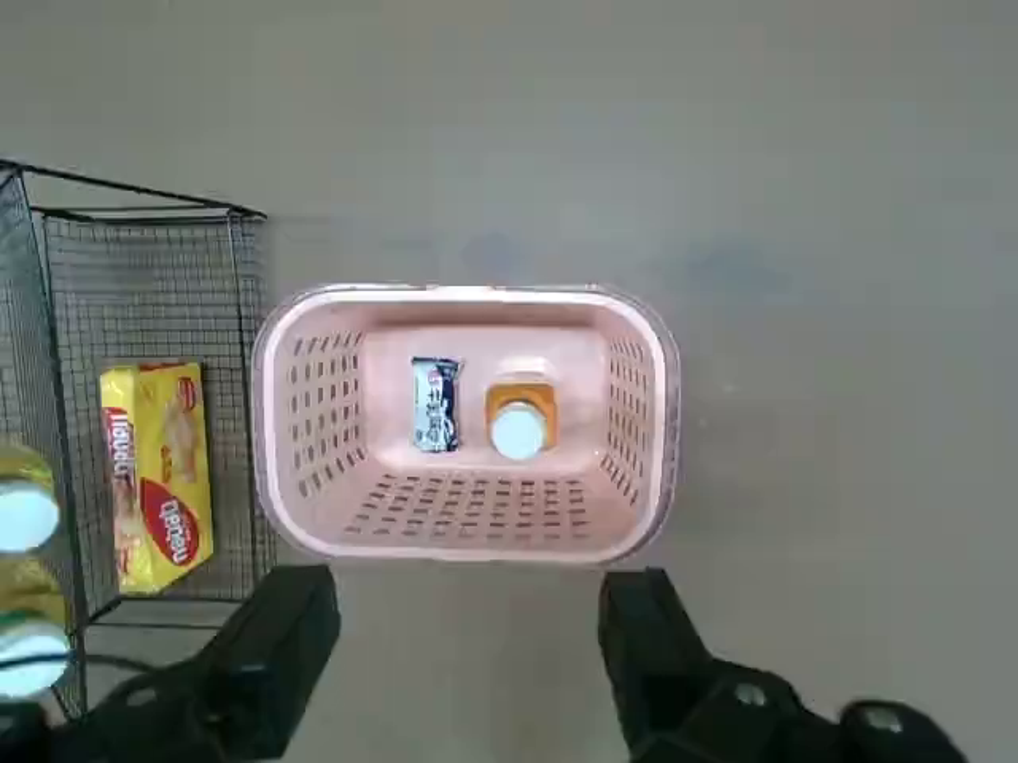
Name the smaller of the two real objects: the pink basket at (462, 512) or the small white packet. small white packet
where is the small white packet at (435, 406) relative to the amber bottle at (520, 425) in camera left/right, up/down, forward/back terms? Answer in cm. Use signs: + is left and up and forward. (+7.9, +0.9, +14.3)
Along the camera's axes, how far is it from the amber bottle at (520, 425) to the pink basket at (462, 512) in each of left/right, up/down and forward/back? Answer in cm. Use signs: + is left and up and forward. (+4.9, -7.9, +8.4)
